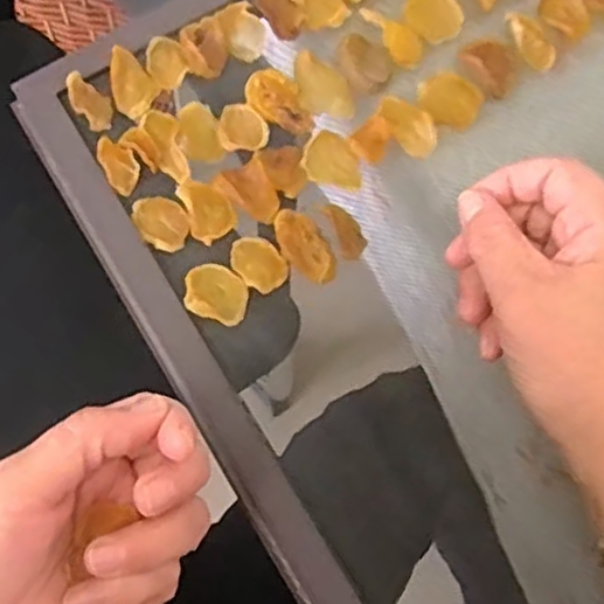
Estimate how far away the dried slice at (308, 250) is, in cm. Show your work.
Edge pixels: (280, 210), (328, 281)
Actual size ≈ 4.0 cm
Size in the image = √((328 - 280)² + (281 - 210)²) = 86 px
Focal length ≈ 790 px
Depth = focal length · actual size / size in the image = 790 · 4.0 / 86 = 36.7 cm
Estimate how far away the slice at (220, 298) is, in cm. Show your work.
Edge pixels: (184, 295), (249, 295)
Actual size ≈ 3.0 cm
Size in the image = 249 - 184 = 65 px
Depth = focal length · actual size / size in the image = 790 · 3.0 / 65 = 36.5 cm
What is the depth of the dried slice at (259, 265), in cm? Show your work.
Edge pixels: (237, 239), (280, 287)
Actual size ≈ 3.0 cm
Size in the image = √((280 - 237)² + (287 - 239)²) = 64 px
Depth = focal length · actual size / size in the image = 790 · 3.0 / 64 = 37.0 cm
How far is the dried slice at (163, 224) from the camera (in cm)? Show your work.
Edge pixels: (134, 223), (189, 223)
Actual size ≈ 2.6 cm
Size in the image = 189 - 134 = 55 px
Depth = focal length · actual size / size in the image = 790 · 2.6 / 55 = 37.3 cm
